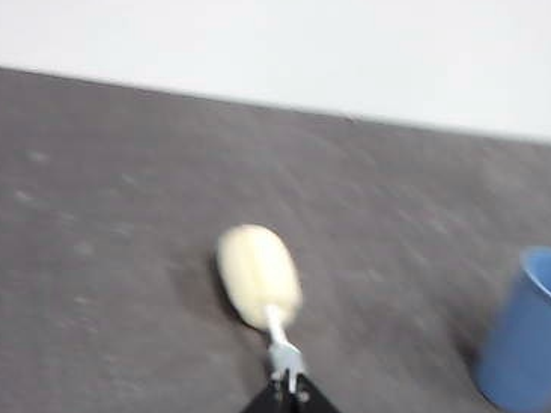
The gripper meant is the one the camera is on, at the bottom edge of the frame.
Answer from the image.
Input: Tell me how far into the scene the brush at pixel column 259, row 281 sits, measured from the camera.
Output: 47.9 cm.
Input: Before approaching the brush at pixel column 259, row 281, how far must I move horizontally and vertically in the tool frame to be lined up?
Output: Left by 2.1 cm, down by 11.1 cm.
